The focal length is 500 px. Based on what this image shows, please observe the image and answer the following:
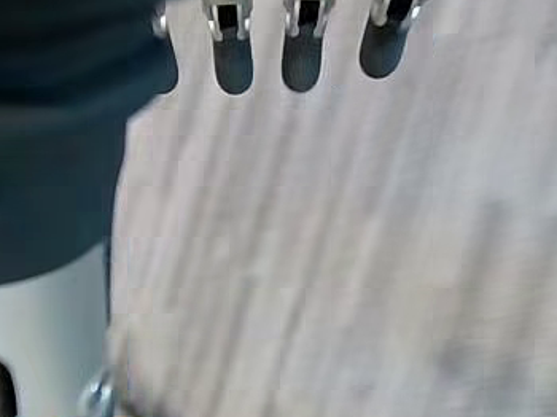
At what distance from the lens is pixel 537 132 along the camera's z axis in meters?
0.65

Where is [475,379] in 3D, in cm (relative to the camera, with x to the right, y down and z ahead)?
(23.6, 20.8, 66.5)

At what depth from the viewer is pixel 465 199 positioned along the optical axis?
68.9cm

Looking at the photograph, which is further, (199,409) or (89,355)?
(199,409)

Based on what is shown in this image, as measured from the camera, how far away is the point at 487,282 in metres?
0.67

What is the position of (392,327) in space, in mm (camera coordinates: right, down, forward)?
(154, 163, 732)

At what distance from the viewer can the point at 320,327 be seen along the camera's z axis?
79.5cm

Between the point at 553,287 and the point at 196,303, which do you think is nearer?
the point at 553,287

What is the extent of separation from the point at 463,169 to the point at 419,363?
262mm

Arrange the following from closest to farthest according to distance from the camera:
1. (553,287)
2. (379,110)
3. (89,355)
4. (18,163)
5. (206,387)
1. (18,163)
2. (89,355)
3. (553,287)
4. (379,110)
5. (206,387)

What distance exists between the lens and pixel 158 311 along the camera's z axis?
3.270 feet

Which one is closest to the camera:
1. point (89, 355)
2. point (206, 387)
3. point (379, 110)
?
point (89, 355)

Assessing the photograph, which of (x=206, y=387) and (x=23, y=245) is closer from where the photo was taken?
(x=23, y=245)

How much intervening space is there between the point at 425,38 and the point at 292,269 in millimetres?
399

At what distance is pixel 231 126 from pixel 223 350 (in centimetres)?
40.9

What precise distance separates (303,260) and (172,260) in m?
0.30

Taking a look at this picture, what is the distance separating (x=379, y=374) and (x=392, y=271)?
14.5 cm

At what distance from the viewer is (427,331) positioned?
70.4 centimetres

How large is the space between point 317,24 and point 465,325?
0.60m

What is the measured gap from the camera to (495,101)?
2.216 feet

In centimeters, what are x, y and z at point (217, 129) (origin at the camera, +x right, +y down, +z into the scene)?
(-11.7, -15.3, 94.7)

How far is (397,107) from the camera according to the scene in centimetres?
75.0

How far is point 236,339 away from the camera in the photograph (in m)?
0.88
